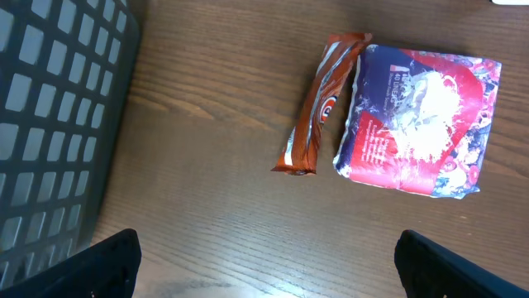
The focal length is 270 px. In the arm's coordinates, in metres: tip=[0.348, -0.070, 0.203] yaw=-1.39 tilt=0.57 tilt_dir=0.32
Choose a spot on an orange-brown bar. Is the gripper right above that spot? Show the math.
Orange-brown bar: at (296, 162)
Spot straight below the gripper: (281, 200)
Error right in the image ≈ 0.017 m
Error up in the image ≈ 0.041 m
Image right, in the arm's axes = (cos(yaw), sin(yaw)) = (cos(-1.39), sin(-1.39)) = (0.180, -0.984)
Image up, in the arm's axes = (-sin(yaw), cos(yaw)) = (0.984, 0.180)
Move = error right × image right + error up × image up = 0.017 × (0.180, -0.984) + 0.041 × (0.984, 0.180) = (0.043, -0.009) m
Target = tip + move = (0.348, -0.070) + (0.043, -0.009) = (0.391, -0.079) m
Distance to move = √(0.043² + (-0.009)²) = 0.044 m
Lined up (within 0.02 m)? 0.044 ≥ 0.02, so no
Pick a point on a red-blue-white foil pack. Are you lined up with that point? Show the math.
Red-blue-white foil pack: at (421, 111)
Spot straight below the gripper: (281, 200)
Error right in the image ≈ 0.128 m
Error up in the image ≈ 0.085 m
Image right, in the arm's axes = (cos(yaw), sin(yaw)) = (cos(-1.39), sin(-1.39)) = (0.180, -0.984)
Image up, in the arm's axes = (-sin(yaw), cos(yaw)) = (0.984, 0.180)
Move = error right × image right + error up × image up = 0.128 × (0.180, -0.984) + 0.085 × (0.984, 0.180) = (0.107, -0.111) m
Target = tip + move = (0.348, -0.070) + (0.107, -0.111) = (0.455, -0.181) m
Distance to move = √(0.107² + (-0.111)²) = 0.154 m
Lined up (within 0.02 m)? 0.154 ≥ 0.02, so no
